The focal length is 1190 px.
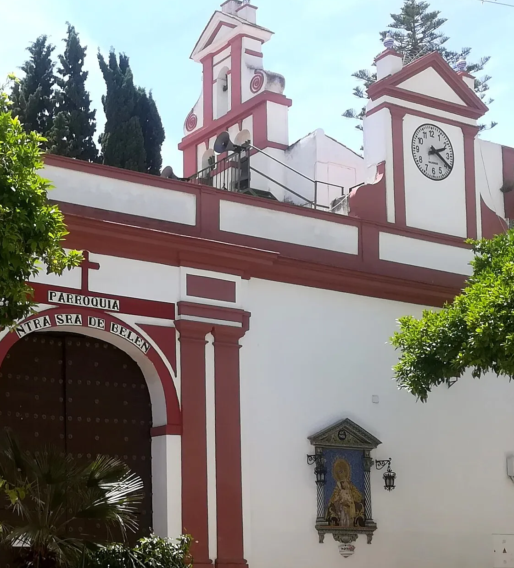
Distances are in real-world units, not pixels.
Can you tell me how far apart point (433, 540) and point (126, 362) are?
4.96 meters

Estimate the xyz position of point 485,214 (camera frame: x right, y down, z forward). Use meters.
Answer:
(3.44, -1.05, 18.14)

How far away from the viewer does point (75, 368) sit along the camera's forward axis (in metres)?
14.0

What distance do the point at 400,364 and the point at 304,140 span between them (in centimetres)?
894

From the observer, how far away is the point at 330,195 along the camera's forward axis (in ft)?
73.9

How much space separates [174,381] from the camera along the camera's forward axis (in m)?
14.1

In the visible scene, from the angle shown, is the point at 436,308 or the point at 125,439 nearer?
the point at 125,439

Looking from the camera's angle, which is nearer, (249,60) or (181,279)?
(181,279)

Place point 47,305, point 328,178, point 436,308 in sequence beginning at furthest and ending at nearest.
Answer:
point 328,178, point 436,308, point 47,305

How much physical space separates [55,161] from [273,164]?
27.2 ft

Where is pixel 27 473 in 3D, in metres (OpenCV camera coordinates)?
(-1.67, 1.38, 8.52)

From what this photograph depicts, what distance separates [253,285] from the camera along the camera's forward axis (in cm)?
1515

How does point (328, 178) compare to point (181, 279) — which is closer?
point (181, 279)

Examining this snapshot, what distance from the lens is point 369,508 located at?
1538 centimetres

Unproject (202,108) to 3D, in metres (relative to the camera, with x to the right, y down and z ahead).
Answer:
(-1.11, -3.52, 24.01)

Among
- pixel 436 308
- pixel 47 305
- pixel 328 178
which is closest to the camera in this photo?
pixel 47 305

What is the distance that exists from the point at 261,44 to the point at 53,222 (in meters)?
14.7

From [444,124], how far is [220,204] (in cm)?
439

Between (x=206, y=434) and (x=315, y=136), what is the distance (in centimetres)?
955

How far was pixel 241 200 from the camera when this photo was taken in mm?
15541

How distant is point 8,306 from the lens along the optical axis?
8965 millimetres

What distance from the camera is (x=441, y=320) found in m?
14.2

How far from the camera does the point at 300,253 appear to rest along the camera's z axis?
15.8 metres
